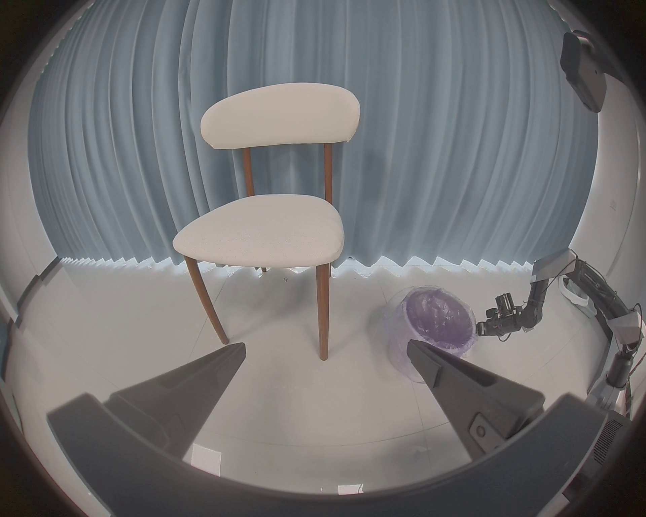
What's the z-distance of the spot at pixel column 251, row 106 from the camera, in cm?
39.6 cm.
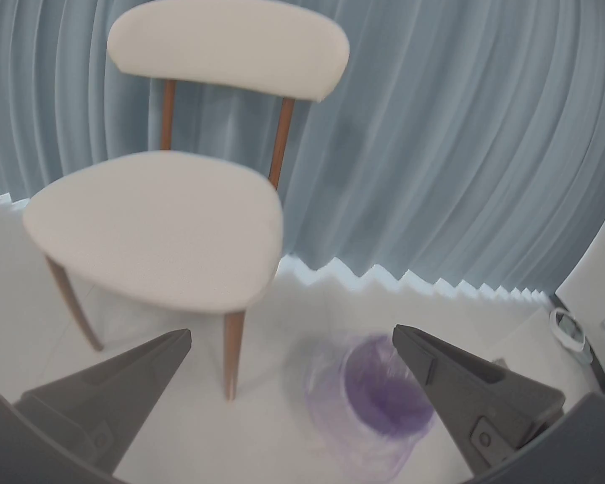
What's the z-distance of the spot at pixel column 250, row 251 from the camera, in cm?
28.0 cm.
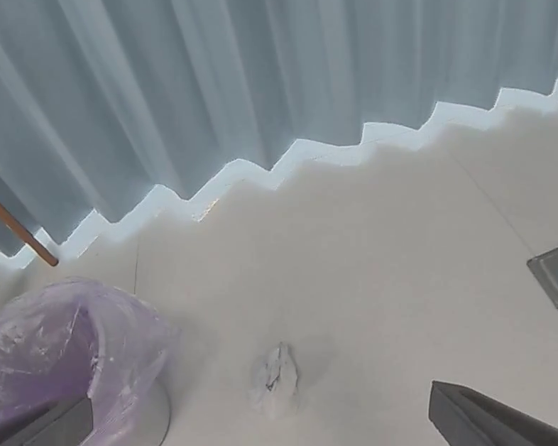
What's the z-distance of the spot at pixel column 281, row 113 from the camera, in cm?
84.8 cm.
